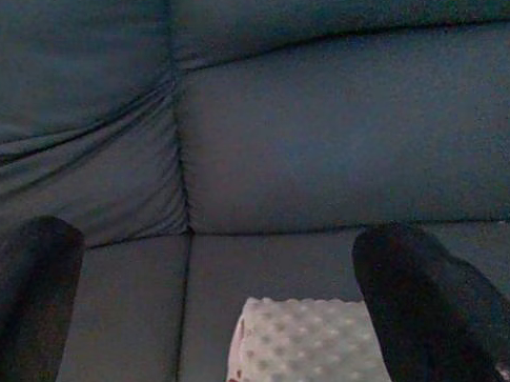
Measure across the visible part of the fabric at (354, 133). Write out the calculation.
Physical size ≈ 25.0 cm
Opposite edges: (349, 36), (360, 224)
Apparent size = sqrt((360 - 349)^2 + (224 - 36)^2) = 188 px
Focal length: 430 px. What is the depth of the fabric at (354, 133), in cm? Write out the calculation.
Depth = focal length * physical size / apparent size = 430 * 25.0 / 188 = 57.2 cm
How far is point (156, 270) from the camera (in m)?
0.60
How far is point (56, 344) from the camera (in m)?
0.09
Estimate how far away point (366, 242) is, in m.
0.10
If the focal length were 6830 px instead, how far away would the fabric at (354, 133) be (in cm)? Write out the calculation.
Depth = focal length * physical size / apparent size = 6830 * 25.0 / 188 = 908.2 cm
